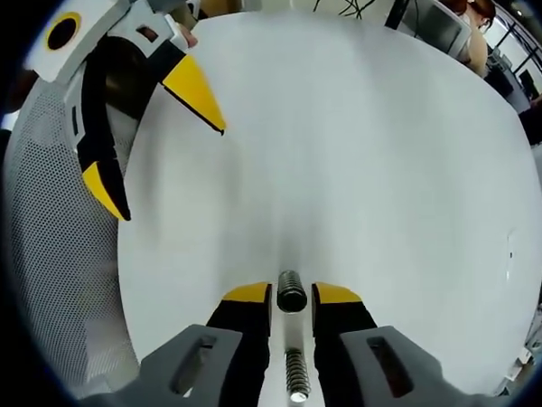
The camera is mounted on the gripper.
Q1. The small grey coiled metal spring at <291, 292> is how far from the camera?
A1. about 9.5 cm

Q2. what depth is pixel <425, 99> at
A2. about 17.5 cm

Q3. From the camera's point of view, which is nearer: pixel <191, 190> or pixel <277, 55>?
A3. pixel <191, 190>

